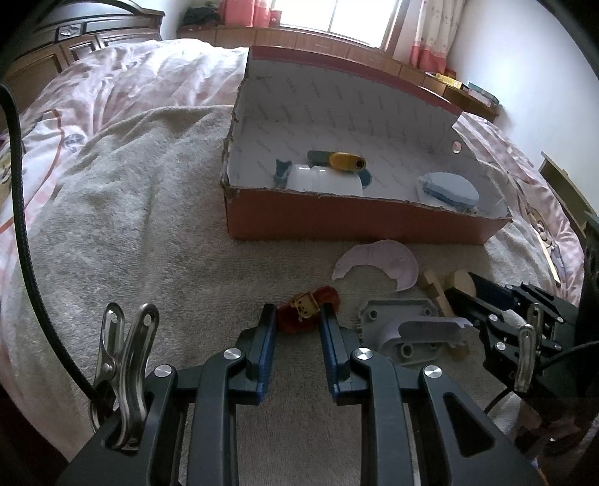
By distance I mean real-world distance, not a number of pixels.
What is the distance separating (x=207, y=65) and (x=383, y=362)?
522 millimetres

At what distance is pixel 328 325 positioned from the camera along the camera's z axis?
99 millimetres

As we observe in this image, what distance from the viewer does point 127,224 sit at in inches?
5.05

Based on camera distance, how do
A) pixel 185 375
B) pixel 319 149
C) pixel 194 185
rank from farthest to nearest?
1. pixel 319 149
2. pixel 194 185
3. pixel 185 375

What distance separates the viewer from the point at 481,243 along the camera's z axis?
20.7cm

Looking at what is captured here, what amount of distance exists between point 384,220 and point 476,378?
0.159m

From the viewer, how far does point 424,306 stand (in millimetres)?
148

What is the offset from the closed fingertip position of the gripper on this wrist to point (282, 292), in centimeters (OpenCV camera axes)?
(-1.1, -1.0, 0.8)

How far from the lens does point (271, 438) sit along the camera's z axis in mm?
94

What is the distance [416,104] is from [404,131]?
4.6 centimetres

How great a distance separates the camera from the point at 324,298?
0.431 ft

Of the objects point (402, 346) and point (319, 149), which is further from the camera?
point (319, 149)

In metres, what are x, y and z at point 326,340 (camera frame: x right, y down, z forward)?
(0.011, 0.036, 0.090)

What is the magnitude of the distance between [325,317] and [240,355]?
45 mm

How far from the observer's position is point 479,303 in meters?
0.127

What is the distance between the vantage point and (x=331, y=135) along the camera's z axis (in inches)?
9.40

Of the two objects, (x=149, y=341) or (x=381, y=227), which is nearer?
(x=149, y=341)

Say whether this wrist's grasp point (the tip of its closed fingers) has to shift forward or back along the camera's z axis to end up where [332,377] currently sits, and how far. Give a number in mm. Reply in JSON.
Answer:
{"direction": "back", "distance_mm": 59}

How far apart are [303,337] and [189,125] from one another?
247 millimetres

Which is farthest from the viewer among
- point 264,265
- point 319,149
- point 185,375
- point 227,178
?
point 319,149

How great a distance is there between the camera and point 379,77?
0.189m

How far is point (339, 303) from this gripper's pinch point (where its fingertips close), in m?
0.025

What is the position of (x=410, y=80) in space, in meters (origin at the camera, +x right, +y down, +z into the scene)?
(1.201, -1.879, 1.780)

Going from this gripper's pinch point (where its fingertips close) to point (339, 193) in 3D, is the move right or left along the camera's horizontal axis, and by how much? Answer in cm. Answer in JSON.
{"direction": "right", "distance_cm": 2.4}

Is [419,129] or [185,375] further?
[419,129]

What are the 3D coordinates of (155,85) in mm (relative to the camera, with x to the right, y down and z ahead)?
(-251, -288, 260)

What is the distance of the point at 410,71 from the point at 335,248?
2751 millimetres
